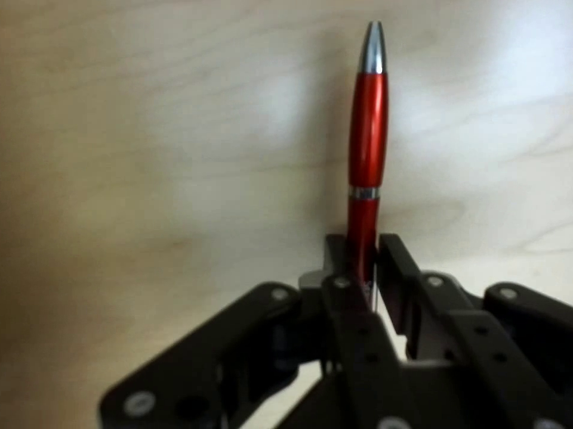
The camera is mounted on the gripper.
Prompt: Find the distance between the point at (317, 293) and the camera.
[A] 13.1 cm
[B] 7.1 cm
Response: A

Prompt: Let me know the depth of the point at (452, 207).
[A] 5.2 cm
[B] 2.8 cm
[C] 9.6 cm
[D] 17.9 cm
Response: D

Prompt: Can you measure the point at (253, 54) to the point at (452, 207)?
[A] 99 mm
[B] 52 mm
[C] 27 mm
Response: A

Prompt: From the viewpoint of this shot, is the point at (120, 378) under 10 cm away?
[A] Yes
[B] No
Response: B

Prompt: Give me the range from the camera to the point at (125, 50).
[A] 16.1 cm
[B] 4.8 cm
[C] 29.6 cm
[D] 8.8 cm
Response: A

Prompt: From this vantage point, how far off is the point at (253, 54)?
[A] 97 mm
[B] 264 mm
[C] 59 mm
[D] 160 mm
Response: D

